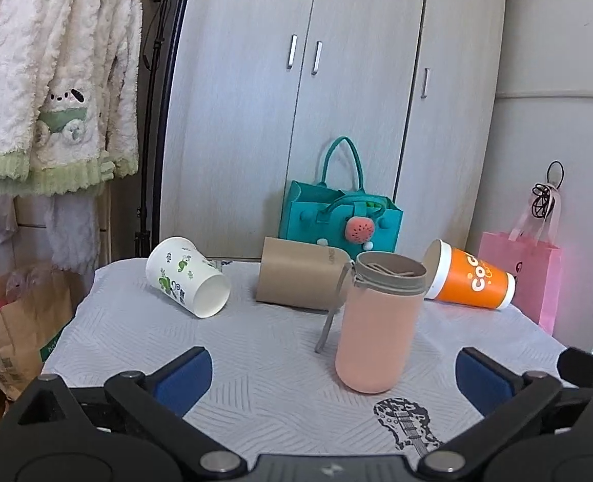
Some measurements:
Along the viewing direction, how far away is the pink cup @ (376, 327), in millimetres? That's 279 millimetres.
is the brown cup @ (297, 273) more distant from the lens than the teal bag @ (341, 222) No.
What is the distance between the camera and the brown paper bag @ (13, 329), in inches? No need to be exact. Close to 29 inches.
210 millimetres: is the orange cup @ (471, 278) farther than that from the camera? Yes.
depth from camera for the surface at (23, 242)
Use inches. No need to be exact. About 40 inches from the camera.
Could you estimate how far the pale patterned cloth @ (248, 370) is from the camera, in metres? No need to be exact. I'd estimate 0.31 metres.
